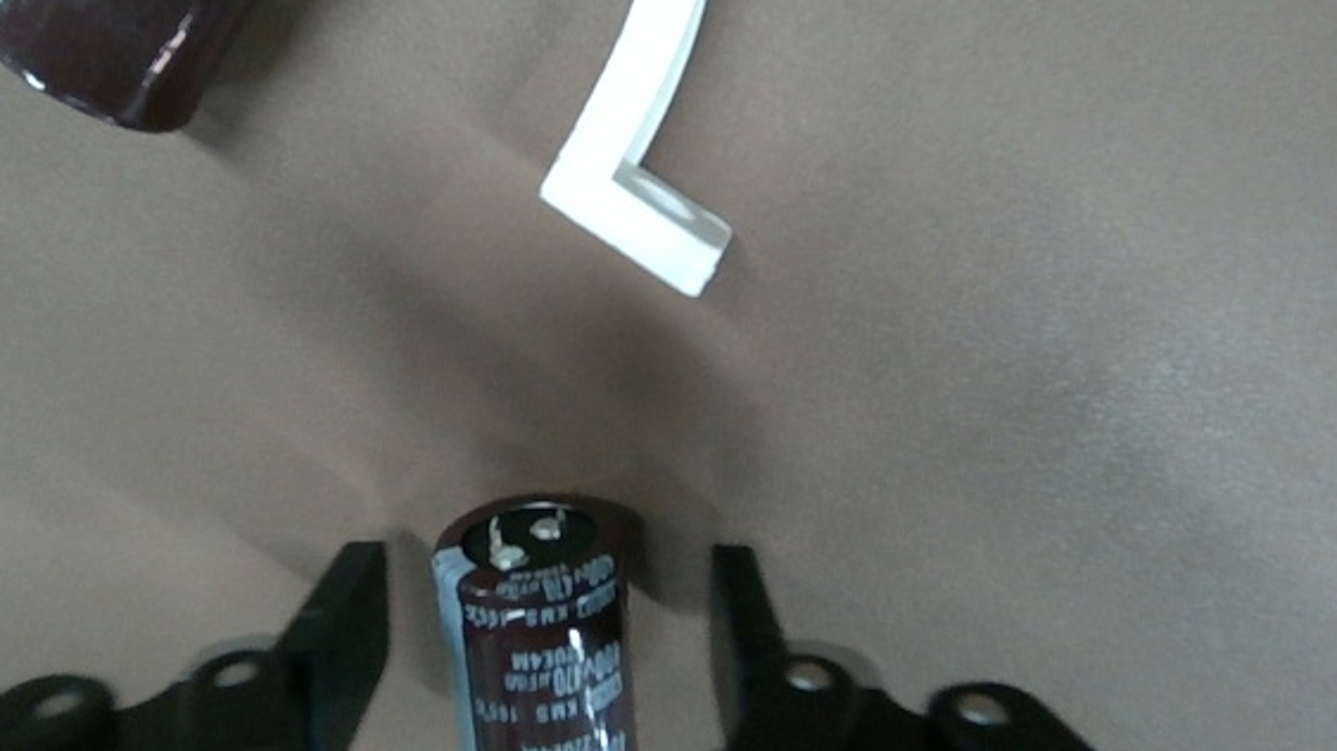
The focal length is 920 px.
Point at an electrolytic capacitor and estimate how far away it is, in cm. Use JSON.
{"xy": [537, 669], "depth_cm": 13.2}
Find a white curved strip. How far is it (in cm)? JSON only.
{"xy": [656, 27], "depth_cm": 11.7}
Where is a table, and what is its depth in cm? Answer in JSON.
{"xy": [1024, 481], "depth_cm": 15.3}
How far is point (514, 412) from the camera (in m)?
0.155
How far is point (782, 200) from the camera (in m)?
0.144
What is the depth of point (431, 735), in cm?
17.1
